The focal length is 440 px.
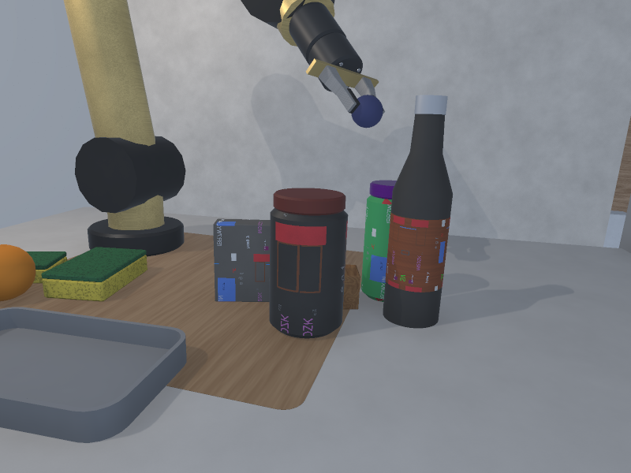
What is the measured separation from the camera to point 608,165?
87.1 centimetres

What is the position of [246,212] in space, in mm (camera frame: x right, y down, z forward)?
(-164, -57, 1040)

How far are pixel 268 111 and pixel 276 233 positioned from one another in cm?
63.3

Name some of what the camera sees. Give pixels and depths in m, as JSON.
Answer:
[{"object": "jar", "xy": [307, 261], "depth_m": 0.397}, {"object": "bottle", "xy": [420, 223], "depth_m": 0.426}, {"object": "ball", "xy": [367, 111], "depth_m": 0.529}, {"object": "sponge", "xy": [95, 273], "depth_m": 0.491}]

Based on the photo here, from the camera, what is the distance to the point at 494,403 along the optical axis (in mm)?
335

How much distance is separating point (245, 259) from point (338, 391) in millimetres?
200

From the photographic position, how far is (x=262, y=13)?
23.92 inches

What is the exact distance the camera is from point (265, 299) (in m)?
0.503

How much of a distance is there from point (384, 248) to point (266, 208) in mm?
572

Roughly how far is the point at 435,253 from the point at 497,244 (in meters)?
0.411

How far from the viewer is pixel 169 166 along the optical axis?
678 mm

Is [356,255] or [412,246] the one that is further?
[356,255]

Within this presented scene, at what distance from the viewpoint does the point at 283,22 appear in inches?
23.73

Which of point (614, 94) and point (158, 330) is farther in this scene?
point (614, 94)

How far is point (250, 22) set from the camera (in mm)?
933

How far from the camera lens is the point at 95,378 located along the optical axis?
0.343 m

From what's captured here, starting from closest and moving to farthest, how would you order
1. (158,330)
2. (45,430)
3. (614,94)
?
1. (45,430)
2. (158,330)
3. (614,94)

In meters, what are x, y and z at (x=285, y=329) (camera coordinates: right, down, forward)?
(-0.028, 0.090, 0.420)
